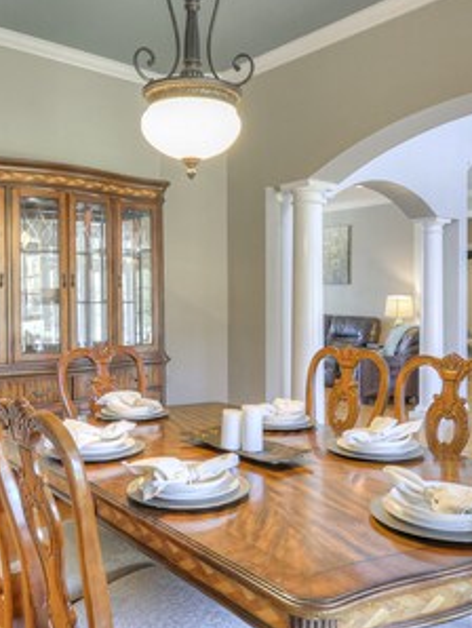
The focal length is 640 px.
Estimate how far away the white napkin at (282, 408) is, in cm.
253.1
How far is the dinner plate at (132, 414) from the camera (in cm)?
257.6
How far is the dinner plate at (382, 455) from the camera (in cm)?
200.2
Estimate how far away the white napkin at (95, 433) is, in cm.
205.2
